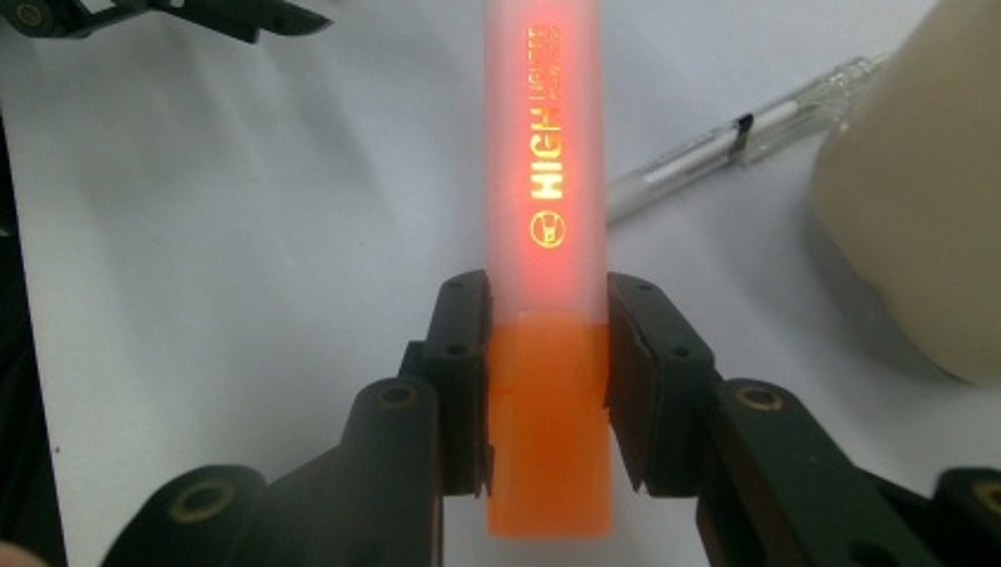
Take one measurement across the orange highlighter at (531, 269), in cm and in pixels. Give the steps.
Physical span ≈ 2.0 cm
Opposite edges: (487, 269), (605, 269)
Span in the image = 605 - 487 = 118 px
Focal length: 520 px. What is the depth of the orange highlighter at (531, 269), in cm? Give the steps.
Depth = focal length · physical span / span in the image = 520 · 2.0 / 118 = 8.8 cm
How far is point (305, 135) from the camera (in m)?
0.194
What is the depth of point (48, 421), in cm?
16.9
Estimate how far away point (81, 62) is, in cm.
22.1
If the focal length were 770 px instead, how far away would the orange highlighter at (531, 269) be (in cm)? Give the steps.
Depth = focal length · physical span / span in the image = 770 · 2.0 / 118 = 13.1 cm
